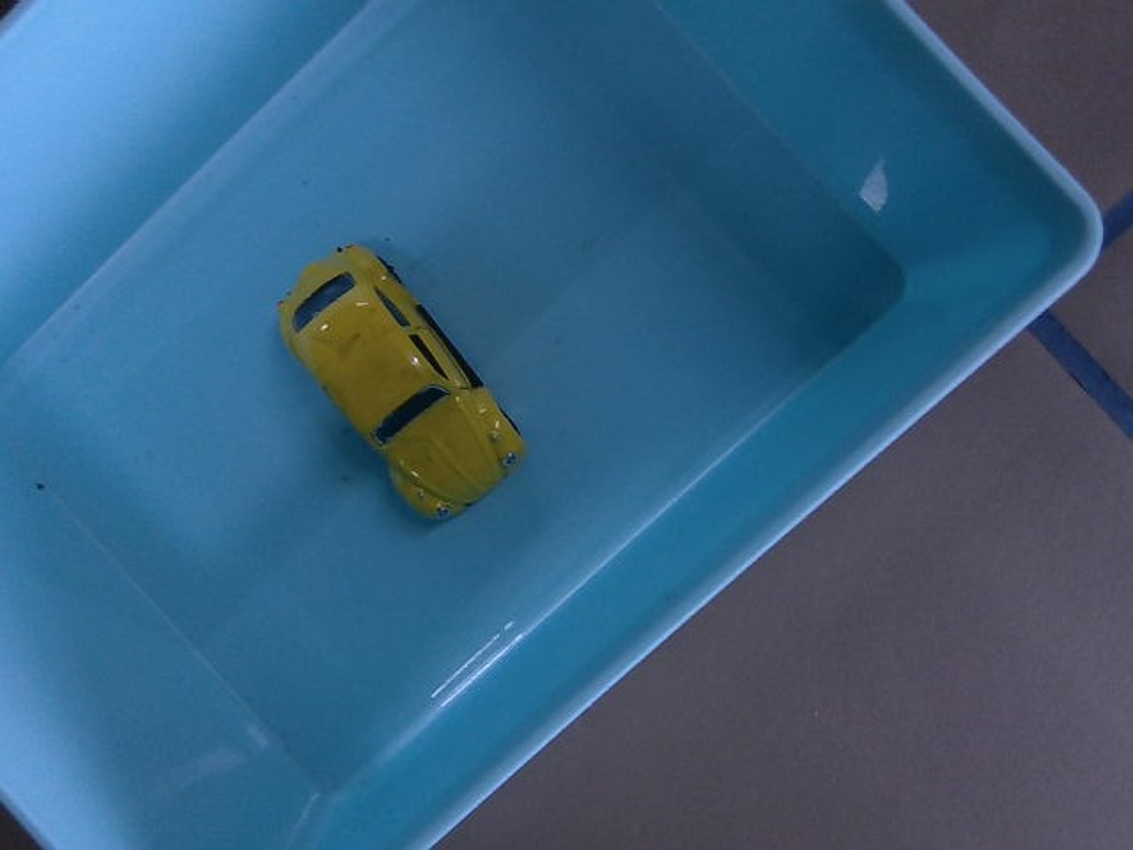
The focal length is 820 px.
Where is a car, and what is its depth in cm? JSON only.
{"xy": [376, 349], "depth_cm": 28.1}
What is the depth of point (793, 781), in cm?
31.6
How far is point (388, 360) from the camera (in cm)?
28.1
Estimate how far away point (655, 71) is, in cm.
30.8
